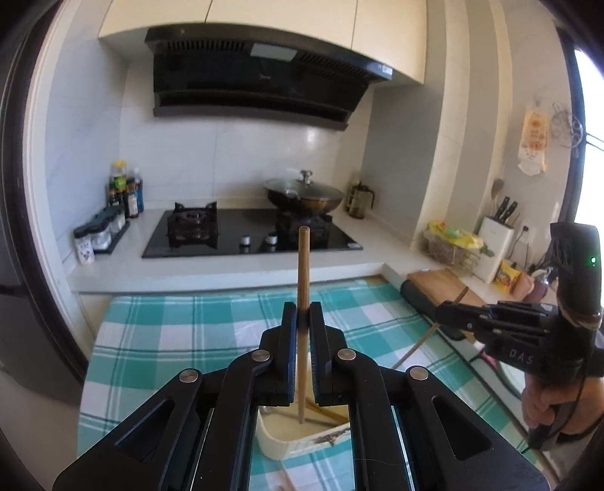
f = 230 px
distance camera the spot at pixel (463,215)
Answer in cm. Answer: about 83.8 cm
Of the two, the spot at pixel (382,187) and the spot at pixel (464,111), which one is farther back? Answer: the spot at pixel (382,187)
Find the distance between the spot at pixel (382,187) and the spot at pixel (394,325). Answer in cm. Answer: about 74.2 cm
